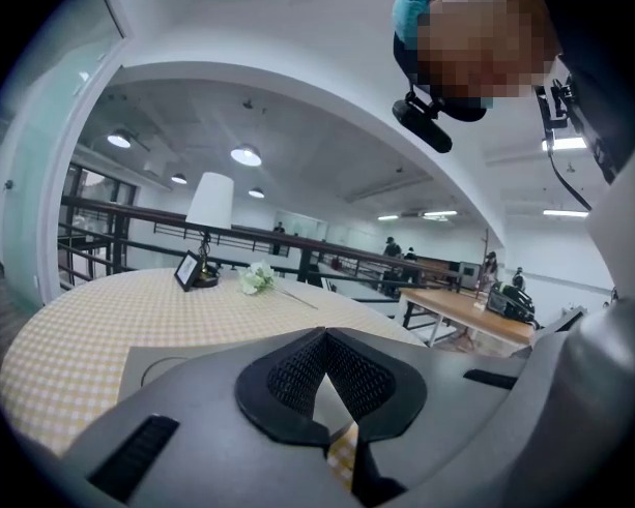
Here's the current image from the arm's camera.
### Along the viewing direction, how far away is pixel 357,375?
2.9 in

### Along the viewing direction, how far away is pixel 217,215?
17.3 in

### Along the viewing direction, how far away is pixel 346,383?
3.2 in

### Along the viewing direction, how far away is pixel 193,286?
16.5 in

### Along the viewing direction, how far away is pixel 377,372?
2.5 in

